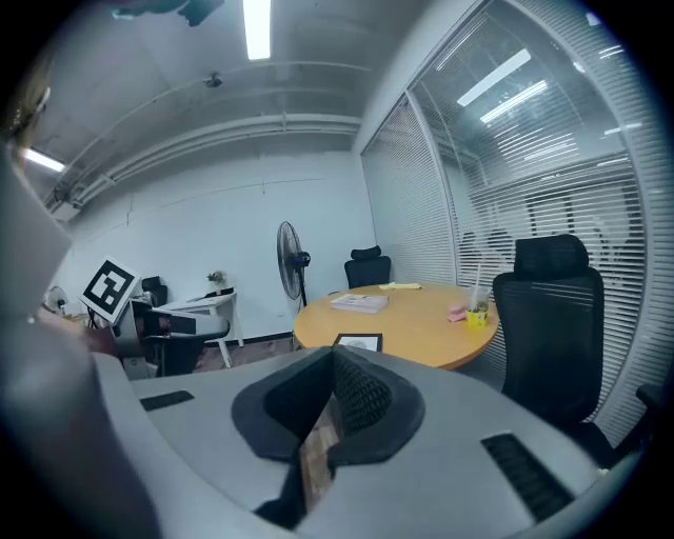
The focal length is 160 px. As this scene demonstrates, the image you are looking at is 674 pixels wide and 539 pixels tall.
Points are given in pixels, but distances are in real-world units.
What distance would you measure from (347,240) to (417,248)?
3.134 ft

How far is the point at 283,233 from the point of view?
149.0cm

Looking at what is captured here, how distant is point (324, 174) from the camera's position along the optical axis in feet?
6.658

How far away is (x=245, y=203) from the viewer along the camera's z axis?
6.080ft

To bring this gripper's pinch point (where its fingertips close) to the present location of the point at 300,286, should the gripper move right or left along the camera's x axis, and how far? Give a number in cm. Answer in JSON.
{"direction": "left", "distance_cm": 34.9}

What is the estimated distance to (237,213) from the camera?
6.023 feet

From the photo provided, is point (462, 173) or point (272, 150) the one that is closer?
point (462, 173)

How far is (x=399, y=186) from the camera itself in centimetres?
134.6

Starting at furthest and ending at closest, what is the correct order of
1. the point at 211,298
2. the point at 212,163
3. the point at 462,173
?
the point at 212,163, the point at 211,298, the point at 462,173

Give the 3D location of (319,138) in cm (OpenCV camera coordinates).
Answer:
(-23.4, -194.1, 203.2)

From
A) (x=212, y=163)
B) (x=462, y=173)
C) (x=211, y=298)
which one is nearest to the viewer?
(x=462, y=173)

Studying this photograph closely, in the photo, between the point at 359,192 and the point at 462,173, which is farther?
the point at 359,192

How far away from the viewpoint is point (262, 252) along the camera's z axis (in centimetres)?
190.7

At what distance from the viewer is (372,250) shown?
1745mm

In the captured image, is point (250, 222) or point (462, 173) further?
point (250, 222)

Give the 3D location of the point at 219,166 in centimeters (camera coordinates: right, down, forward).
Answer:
(-164.1, -141.6, 175.3)

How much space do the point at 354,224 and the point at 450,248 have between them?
1.282 m

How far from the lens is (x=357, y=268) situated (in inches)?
68.91

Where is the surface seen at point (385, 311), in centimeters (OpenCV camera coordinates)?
(23.6, 20.8, 70.6)

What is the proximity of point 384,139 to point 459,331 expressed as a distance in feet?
5.919

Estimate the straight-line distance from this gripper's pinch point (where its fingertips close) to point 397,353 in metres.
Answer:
0.385

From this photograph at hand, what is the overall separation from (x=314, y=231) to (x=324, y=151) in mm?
1251

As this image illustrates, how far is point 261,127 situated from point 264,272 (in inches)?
71.34

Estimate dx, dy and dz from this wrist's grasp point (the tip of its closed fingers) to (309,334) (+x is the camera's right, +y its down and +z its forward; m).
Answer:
(-0.094, 0.211, 0.479)

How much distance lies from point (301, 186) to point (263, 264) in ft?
3.744

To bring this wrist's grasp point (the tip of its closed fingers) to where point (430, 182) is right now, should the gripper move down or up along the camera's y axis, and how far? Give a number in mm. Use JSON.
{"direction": "up", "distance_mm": 674}

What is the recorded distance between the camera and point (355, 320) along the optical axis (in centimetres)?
66.1
